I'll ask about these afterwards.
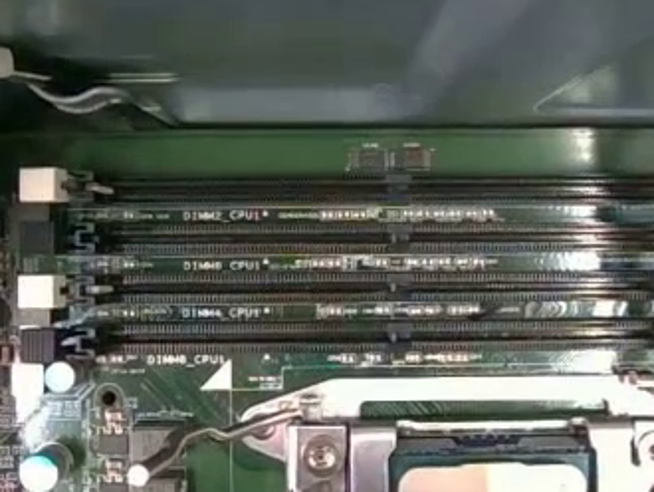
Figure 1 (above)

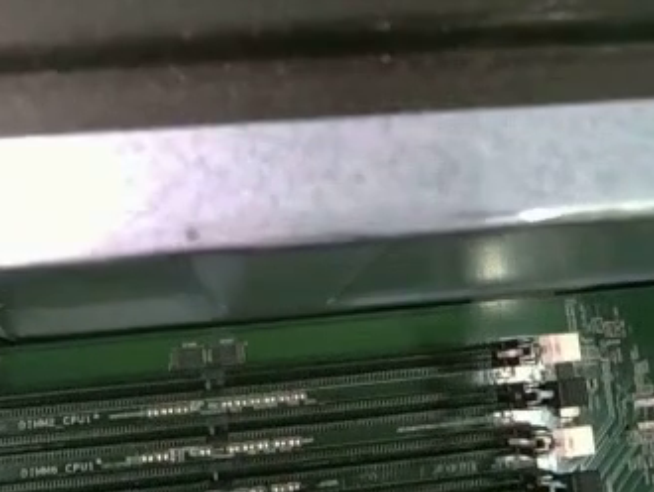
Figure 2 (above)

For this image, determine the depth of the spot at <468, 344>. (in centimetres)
19.1 centimetres
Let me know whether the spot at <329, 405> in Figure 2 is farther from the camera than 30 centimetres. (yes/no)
No
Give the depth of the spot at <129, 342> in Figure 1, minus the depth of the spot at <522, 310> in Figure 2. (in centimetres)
-3.1 centimetres
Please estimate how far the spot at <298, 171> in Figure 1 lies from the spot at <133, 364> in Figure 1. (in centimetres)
5.3 centimetres
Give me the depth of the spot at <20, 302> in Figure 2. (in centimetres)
15.7 centimetres
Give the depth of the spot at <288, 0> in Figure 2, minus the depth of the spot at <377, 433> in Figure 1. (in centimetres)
-11.9 centimetres
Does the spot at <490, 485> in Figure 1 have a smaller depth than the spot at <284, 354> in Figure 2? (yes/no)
Yes
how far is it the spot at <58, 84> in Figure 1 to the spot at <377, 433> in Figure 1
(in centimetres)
9.1 centimetres
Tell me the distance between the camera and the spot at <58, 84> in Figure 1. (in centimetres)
13.8 centimetres
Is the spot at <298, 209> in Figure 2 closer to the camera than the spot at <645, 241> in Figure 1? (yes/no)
Yes
